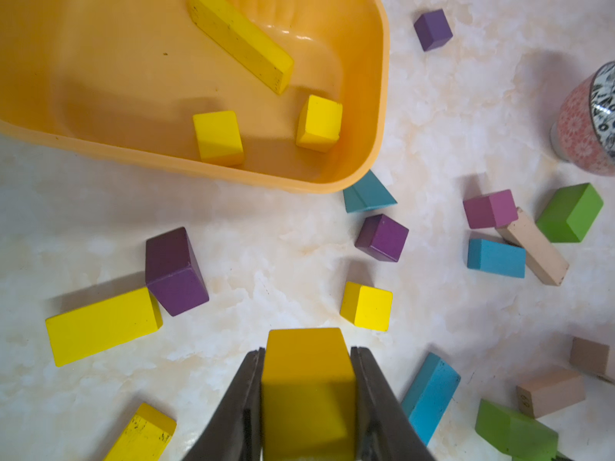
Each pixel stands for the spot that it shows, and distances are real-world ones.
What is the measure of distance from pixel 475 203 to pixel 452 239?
0.131 ft

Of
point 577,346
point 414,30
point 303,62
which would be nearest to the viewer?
point 303,62

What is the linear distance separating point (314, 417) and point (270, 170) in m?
0.176

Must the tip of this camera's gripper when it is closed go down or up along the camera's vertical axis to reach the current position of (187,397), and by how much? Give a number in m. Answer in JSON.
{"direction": "down", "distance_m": 0.070}

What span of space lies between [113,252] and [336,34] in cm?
25.0

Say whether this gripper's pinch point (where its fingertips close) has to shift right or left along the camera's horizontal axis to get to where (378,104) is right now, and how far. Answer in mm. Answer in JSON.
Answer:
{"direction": "right", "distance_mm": 52}

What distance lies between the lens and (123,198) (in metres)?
0.191

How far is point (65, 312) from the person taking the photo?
0.545ft

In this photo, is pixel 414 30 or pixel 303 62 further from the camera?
pixel 414 30

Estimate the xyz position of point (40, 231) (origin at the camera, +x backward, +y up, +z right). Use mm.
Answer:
(-177, -1, -186)

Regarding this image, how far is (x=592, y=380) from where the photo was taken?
309mm

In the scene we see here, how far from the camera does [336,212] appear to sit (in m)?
0.238

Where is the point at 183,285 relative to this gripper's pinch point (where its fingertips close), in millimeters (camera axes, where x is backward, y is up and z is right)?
(-83, 11, -86)

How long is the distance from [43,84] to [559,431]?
0.558 m

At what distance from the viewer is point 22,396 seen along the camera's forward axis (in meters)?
0.170

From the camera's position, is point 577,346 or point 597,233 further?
point 597,233

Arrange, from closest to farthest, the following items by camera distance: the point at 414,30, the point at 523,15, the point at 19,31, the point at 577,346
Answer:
1. the point at 19,31
2. the point at 414,30
3. the point at 577,346
4. the point at 523,15

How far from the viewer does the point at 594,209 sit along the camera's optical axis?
11.29 inches

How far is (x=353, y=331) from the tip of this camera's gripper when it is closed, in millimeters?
149

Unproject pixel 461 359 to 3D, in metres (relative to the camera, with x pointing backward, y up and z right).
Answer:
(-0.263, -0.120, 0.153)

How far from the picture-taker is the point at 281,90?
0.723 feet

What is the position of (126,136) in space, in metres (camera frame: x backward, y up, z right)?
(-0.191, 0.067, -0.137)

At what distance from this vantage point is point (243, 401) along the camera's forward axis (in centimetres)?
6.9

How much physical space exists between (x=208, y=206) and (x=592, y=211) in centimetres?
40.1

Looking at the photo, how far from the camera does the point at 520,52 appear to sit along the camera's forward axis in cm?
31.9

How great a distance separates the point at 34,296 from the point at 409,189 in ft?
1.024
